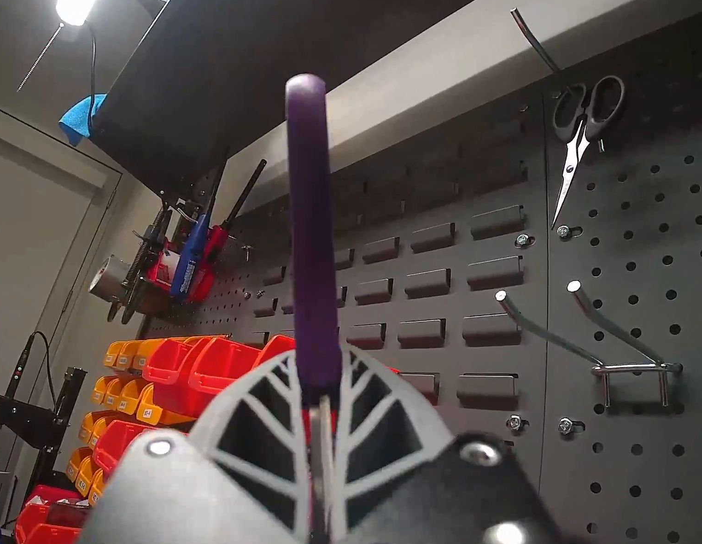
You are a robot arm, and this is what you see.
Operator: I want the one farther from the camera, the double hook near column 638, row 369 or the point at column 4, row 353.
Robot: My answer is the point at column 4, row 353.
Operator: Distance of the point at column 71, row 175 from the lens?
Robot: Looks like 2.34 m.
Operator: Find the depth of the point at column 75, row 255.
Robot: Somewhere near 2.31 m.
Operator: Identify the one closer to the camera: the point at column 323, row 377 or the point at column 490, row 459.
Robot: The nearer one is the point at column 490, row 459.
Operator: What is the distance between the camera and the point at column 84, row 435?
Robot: It's 0.82 m away.
